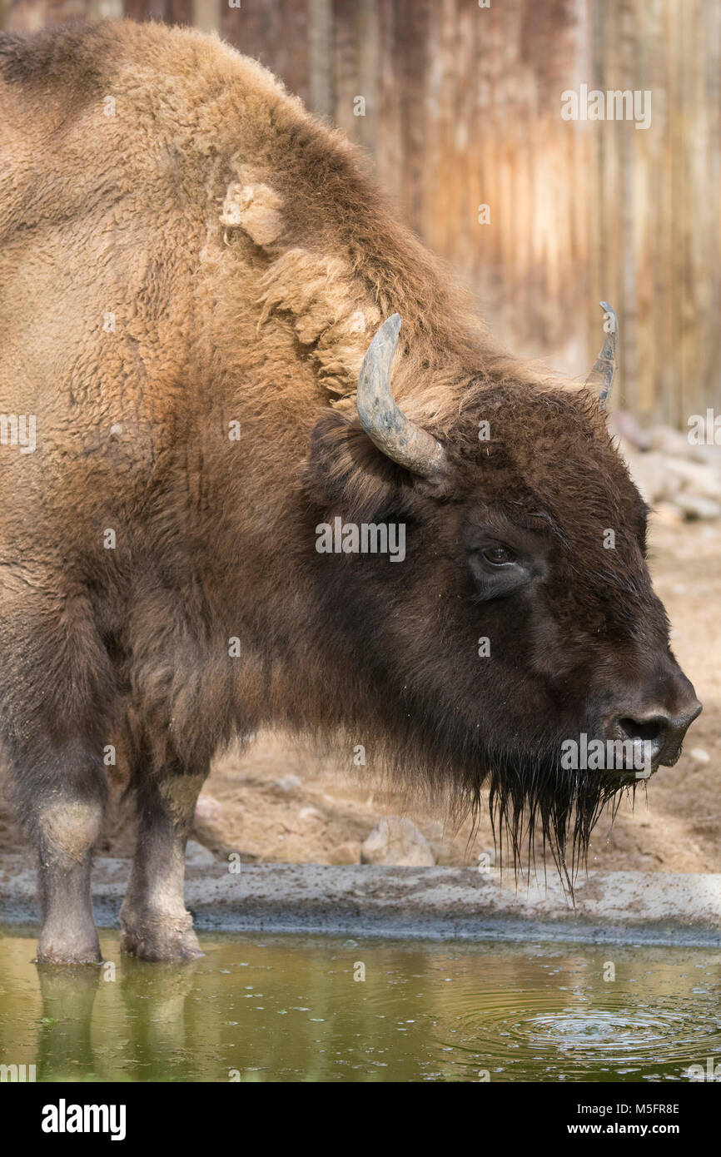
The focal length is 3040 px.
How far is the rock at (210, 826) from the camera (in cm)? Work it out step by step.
Edges: (207, 795), (214, 854)
Real size ≈ 26.2 cm
Size in the image = √((214 − 207)² + (854 − 795)²) = 59 px
Depth = focal length × real size / size in the image = 3040 × 26.2 / 59 = 1350.0 cm
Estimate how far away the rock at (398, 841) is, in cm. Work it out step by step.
Edges: (360, 855), (434, 859)
Real size ≈ 31.3 cm
Size in the image = √((434 − 360)² + (859 − 855)²) = 74 px
Depth = focal length × real size / size in the image = 3040 × 31.3 / 74 = 1285.8 cm
